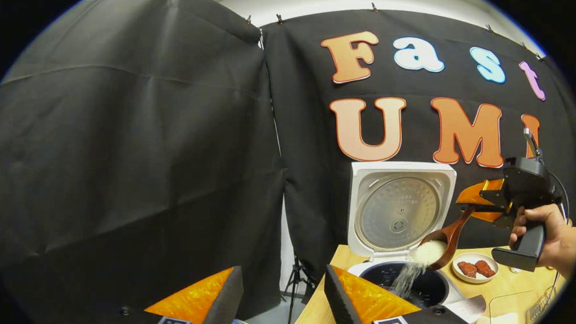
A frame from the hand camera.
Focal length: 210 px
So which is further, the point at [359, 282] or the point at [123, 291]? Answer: The point at [123, 291].
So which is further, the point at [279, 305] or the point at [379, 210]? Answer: The point at [279, 305].
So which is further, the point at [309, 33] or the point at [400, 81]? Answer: The point at [309, 33].
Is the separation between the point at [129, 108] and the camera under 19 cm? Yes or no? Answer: No.
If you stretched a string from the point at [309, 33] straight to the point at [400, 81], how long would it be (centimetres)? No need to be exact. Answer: About 58 cm.
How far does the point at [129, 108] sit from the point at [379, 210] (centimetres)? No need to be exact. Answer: About 61 cm.
